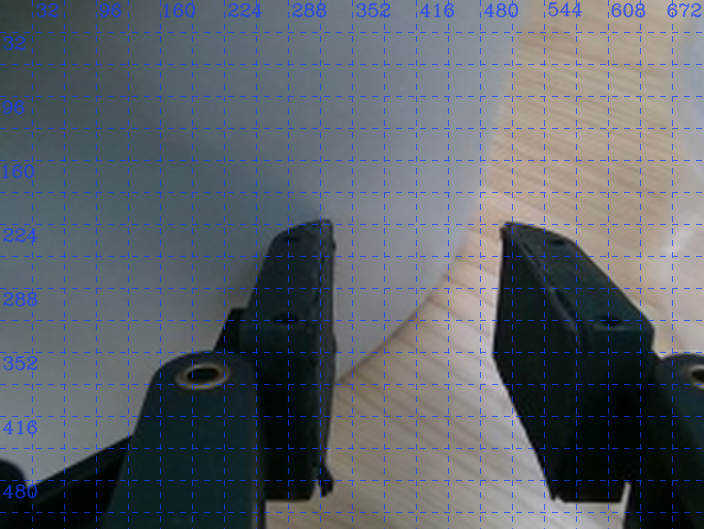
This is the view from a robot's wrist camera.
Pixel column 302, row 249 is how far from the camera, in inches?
approximately 3.6 inches
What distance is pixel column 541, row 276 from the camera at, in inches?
approximately 3.4 inches
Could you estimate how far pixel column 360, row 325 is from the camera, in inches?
approximately 6.1 inches
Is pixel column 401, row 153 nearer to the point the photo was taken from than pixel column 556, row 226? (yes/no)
yes
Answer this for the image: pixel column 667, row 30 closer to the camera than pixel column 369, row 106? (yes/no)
no
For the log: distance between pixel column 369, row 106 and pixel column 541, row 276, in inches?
approximately 1.9 inches
